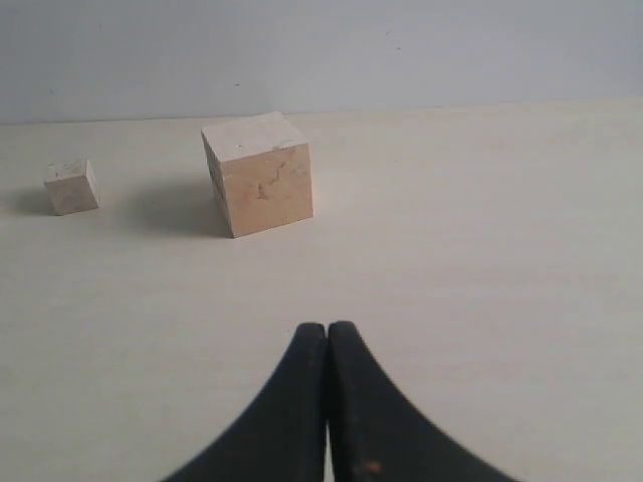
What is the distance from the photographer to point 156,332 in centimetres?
36.9

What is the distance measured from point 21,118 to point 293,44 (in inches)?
15.80

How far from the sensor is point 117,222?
49.1 cm

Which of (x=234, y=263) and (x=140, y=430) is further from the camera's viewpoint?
(x=234, y=263)

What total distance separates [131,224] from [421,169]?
1.017ft

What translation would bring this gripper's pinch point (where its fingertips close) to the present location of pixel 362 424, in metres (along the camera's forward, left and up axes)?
(-0.045, -0.005, 0.003)

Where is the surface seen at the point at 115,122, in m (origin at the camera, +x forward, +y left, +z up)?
(0.695, 0.285, 0.139)

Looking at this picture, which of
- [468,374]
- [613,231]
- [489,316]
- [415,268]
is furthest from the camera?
[613,231]

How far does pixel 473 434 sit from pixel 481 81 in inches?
19.50

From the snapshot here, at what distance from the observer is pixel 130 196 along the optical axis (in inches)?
20.90

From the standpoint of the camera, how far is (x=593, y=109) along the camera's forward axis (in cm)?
65.3

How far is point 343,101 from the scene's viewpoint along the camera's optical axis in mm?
679

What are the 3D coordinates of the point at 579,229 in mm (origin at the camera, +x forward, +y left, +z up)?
(450, -234, -7)

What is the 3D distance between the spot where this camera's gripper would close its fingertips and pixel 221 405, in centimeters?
22.3

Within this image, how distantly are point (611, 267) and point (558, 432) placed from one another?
0.567 ft

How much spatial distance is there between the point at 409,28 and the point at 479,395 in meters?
0.467

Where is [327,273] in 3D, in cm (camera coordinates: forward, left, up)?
(41.5, -0.6, -4.4)

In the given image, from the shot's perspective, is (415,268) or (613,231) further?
(613,231)

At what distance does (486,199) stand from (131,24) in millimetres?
480

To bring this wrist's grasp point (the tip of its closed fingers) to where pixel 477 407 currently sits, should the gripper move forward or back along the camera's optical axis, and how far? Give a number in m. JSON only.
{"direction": "forward", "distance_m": 0.189}

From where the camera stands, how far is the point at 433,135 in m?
0.616

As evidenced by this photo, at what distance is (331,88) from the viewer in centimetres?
66.9

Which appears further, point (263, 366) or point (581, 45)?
point (581, 45)

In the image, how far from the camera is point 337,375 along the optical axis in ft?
0.301

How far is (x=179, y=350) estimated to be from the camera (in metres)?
0.355

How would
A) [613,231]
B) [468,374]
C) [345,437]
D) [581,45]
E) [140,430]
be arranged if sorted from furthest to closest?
[581,45]
[613,231]
[468,374]
[140,430]
[345,437]

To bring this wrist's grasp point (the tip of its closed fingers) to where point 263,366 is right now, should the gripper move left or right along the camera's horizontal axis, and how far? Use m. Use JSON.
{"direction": "left", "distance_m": 0.040}
